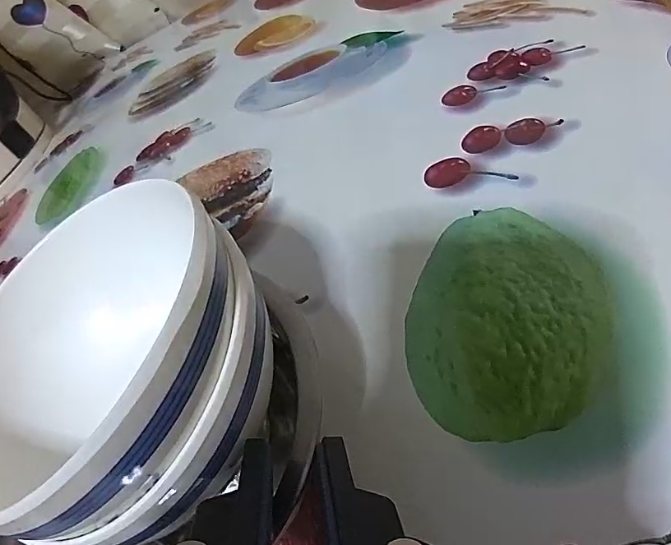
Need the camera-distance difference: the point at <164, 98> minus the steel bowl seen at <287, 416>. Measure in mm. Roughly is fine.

278mm

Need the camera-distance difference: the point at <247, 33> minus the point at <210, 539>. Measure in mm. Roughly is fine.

354mm

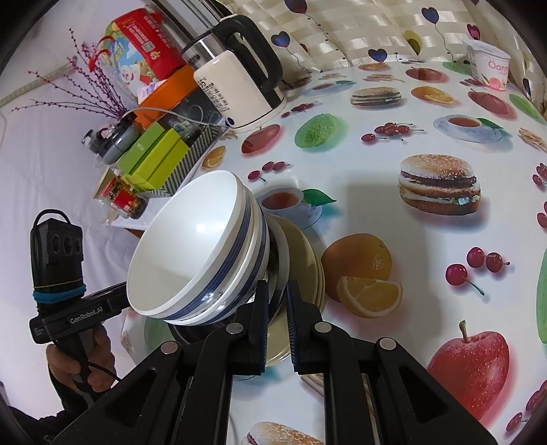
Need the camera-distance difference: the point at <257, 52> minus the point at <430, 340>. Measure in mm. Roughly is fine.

155mm

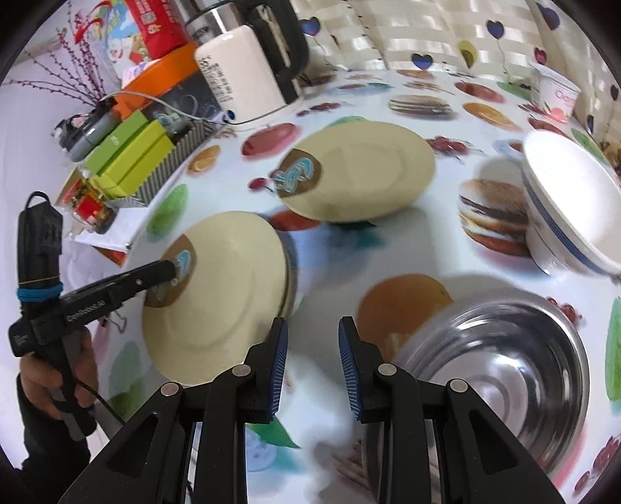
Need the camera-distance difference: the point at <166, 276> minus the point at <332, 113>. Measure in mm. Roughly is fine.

-112mm

